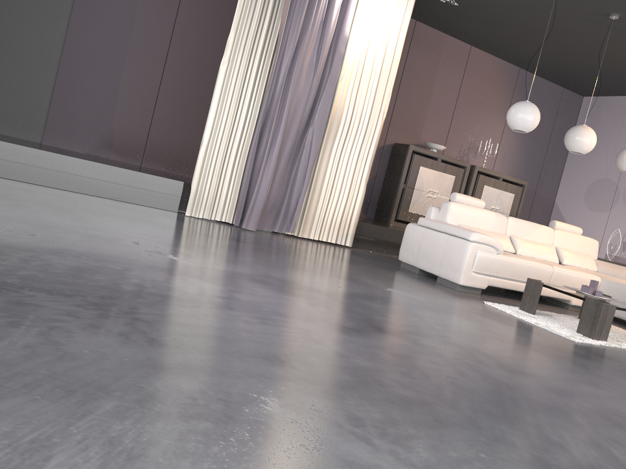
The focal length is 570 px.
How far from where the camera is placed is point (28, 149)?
15.9 feet

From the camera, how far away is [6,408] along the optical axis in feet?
4.00

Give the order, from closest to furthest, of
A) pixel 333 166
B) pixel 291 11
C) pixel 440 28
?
pixel 291 11, pixel 333 166, pixel 440 28

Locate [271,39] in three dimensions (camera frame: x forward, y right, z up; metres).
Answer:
(5.46, -0.40, 1.88)

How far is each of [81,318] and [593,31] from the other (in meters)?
6.39

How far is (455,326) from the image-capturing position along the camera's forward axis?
3338 mm

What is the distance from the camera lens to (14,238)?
2.76m

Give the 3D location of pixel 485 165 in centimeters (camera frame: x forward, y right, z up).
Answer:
(847, 257, 103)

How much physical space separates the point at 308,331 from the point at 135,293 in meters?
0.72

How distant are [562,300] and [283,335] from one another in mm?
4337

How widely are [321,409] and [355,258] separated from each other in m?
3.83

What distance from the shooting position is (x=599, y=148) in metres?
8.71

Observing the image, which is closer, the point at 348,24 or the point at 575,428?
the point at 575,428

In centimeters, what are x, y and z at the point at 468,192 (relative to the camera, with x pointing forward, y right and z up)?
(792, 215, 58)

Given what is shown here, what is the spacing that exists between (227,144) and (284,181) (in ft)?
2.25

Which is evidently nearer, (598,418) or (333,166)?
(598,418)

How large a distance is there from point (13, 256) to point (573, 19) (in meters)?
5.98

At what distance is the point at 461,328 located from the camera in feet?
10.9

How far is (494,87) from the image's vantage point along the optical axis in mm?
8263

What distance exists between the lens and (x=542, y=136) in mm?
8877

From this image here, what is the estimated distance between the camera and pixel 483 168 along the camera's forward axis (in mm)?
7939

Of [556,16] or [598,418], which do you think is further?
[556,16]

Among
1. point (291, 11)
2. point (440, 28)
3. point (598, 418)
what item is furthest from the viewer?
point (440, 28)
